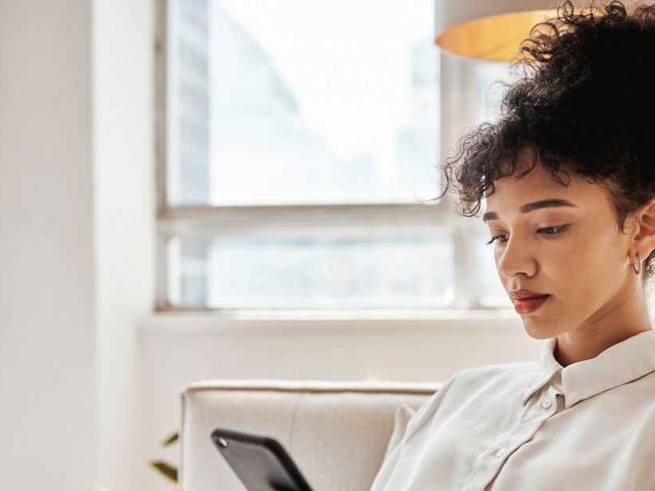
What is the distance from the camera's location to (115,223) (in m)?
2.51

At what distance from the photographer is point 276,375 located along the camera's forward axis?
2616mm

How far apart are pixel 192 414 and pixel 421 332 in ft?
3.76

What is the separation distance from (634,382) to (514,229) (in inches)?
9.2

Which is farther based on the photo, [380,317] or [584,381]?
[380,317]

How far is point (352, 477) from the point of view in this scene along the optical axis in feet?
4.61

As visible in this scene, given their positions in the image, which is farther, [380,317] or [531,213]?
[380,317]

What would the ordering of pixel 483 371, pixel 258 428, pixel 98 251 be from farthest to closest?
pixel 98 251
pixel 258 428
pixel 483 371

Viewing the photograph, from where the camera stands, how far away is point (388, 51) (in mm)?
2767

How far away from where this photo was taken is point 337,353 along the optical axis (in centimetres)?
259

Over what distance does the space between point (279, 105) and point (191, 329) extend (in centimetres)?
86

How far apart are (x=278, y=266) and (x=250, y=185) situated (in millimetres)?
312

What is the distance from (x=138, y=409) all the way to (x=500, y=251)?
1902 mm

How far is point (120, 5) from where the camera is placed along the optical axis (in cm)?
257

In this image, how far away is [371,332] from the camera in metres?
2.57

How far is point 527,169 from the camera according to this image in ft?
3.21

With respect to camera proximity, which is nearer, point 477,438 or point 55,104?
point 477,438

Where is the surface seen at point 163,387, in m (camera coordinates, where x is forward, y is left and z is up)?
(2.66, 0.56, -0.49)

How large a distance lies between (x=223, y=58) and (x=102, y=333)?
1.10 metres

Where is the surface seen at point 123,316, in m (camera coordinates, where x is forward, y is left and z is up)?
(2.55, 0.67, -0.23)

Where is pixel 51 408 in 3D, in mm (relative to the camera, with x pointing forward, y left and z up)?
(2370, 837, -494)

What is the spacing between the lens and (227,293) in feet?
9.27

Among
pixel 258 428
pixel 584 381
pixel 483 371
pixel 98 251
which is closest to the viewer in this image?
pixel 584 381
